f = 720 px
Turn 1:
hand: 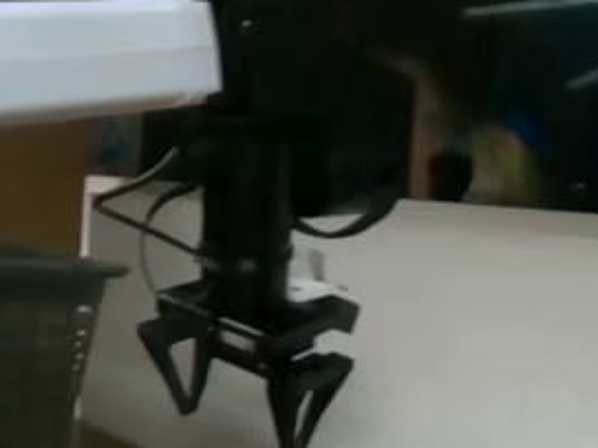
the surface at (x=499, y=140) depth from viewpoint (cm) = 71
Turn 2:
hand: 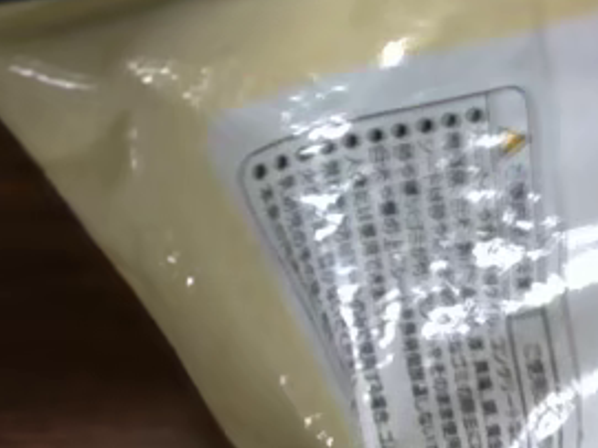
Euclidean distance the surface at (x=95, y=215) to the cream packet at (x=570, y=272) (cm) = 8
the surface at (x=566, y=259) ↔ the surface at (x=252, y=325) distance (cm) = 6
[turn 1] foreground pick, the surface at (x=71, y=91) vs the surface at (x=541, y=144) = surface at (x=71, y=91)
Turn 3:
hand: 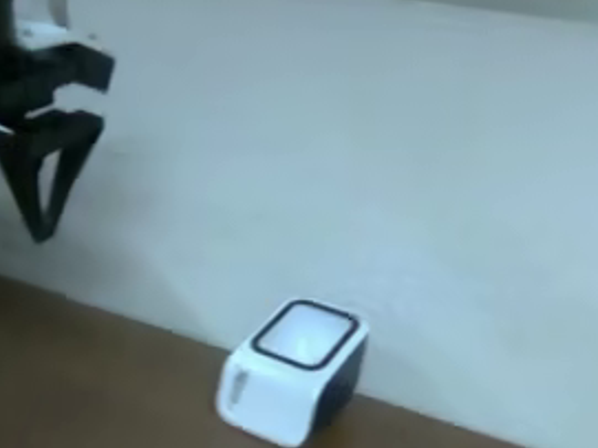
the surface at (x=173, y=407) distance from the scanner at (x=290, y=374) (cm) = 12
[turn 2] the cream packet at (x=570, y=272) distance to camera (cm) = 13
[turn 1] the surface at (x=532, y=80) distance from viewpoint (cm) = 69
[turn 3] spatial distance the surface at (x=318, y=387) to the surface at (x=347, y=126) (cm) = 24
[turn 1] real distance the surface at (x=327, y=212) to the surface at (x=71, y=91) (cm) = 17
